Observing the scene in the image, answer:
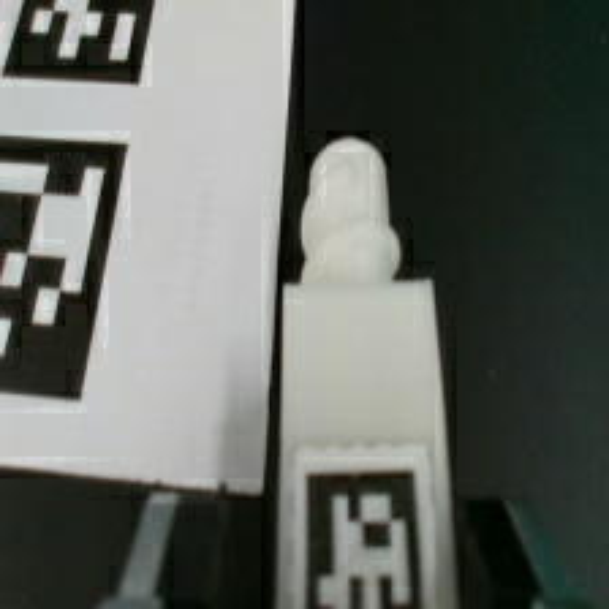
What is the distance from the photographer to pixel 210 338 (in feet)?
0.385

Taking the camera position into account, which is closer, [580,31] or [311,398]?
[311,398]

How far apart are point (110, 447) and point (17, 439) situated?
0.025 metres

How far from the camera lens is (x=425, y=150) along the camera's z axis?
0.133 m

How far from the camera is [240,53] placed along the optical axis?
0.146 metres

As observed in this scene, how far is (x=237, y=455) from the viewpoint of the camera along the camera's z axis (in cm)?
10.9

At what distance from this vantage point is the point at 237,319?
0.389ft

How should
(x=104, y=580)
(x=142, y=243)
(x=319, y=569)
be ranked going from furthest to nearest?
(x=142, y=243)
(x=104, y=580)
(x=319, y=569)

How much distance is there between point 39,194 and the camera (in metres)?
0.132

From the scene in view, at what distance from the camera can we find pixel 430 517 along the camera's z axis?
0.246ft

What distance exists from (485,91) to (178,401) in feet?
0.355

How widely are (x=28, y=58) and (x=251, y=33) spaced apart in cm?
7.6

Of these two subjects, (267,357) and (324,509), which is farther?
(267,357)

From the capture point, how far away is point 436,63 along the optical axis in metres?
0.142

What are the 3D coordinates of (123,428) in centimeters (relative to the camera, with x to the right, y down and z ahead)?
(-4.8, 1.9, 11.1)

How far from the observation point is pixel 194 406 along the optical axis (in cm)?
11.2

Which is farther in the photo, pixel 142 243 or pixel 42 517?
pixel 142 243

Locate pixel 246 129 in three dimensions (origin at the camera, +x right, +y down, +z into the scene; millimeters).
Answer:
(-20, -31, 137)

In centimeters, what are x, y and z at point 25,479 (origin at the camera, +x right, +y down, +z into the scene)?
(-7.1, 2.6, 10.9)

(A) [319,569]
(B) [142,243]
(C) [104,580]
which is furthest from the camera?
(B) [142,243]

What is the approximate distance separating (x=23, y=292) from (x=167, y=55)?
0.061 m

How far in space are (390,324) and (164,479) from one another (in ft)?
0.201
